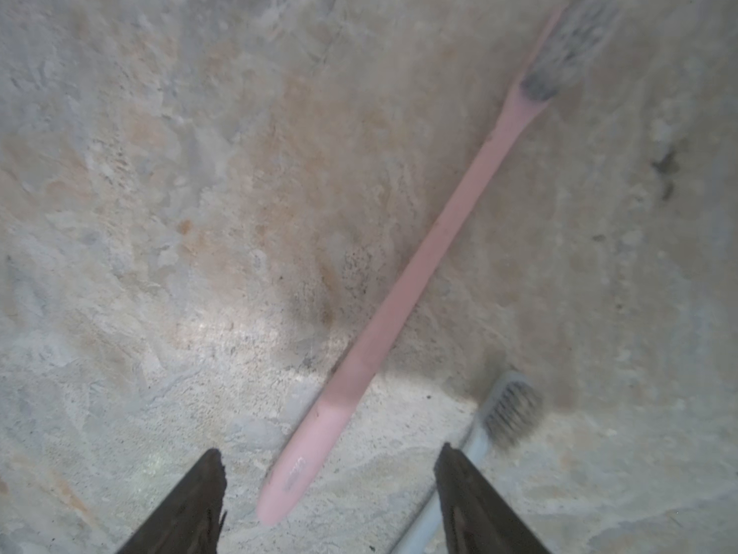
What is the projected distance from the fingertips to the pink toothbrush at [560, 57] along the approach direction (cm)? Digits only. 3.6
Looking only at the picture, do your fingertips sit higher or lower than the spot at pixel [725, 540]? higher
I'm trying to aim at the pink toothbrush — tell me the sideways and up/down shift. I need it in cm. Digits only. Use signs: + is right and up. (+5.7, +9.6)
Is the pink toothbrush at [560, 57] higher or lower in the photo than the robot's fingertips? higher
